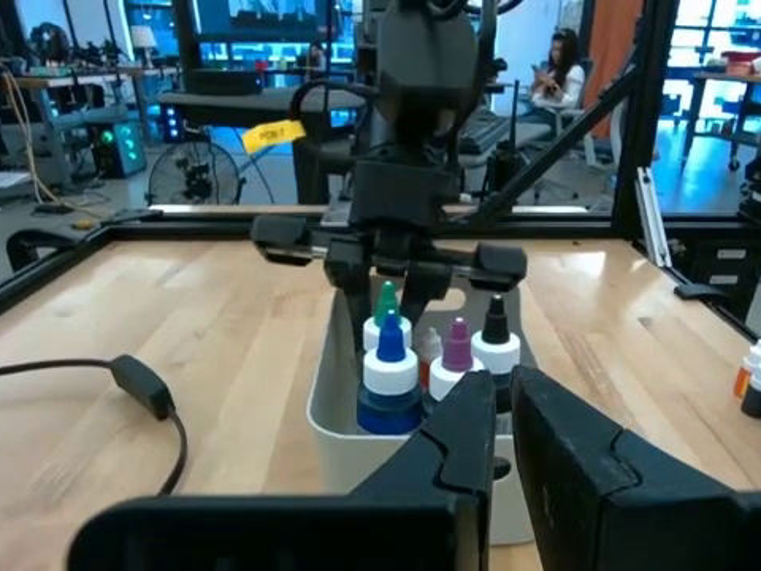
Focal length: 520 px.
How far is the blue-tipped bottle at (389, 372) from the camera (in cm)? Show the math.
Physical size ~ 2.7 cm
Endpoints: (363, 372), (417, 372)
Size in pixels = 417 - 363 = 54 px
Depth = focal length * physical size / size in pixels = 520 * 2.7 / 54 = 26.0 cm
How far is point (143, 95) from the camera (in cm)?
412.2
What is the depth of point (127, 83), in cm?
414.6
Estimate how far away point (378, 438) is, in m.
0.23
